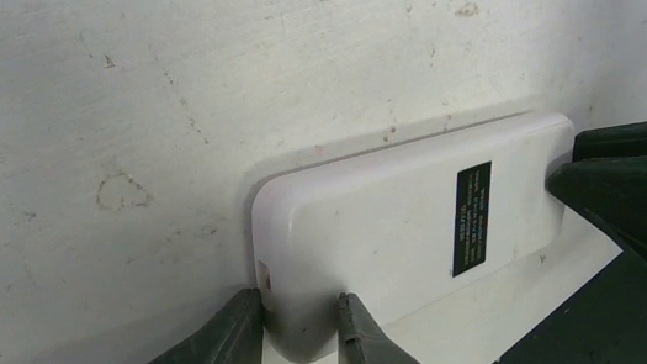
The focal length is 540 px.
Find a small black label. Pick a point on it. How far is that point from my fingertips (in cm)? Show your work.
Where the fingertips would meet: at (300, 301), depth ≈ 14.9 cm
Small black label: at (476, 178), depth ≈ 16.9 cm
Forward = object depth - fingertip depth = 16.9 - 14.9 = 2.0 cm
Right of the fingertips ≈ 5.5 cm
Down from the fingertips ≈ -3.7 cm
Total distance = √(forward² + right² + down²) = √(2.0² + 5.5² + (-3.7)²) = 6.9 cm
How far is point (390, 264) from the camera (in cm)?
15.8
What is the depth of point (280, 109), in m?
0.140
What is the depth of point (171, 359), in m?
0.094
